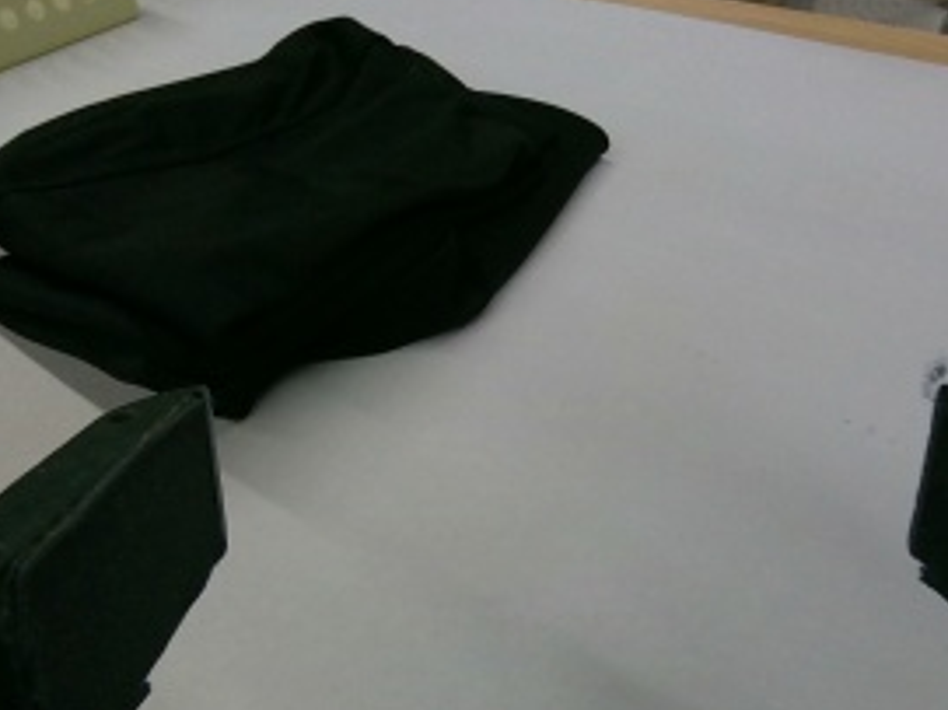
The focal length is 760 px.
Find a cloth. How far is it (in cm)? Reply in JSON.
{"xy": [285, 208], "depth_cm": 22.1}
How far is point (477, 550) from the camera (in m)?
0.165
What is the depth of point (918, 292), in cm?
22.1
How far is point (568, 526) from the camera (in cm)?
16.8
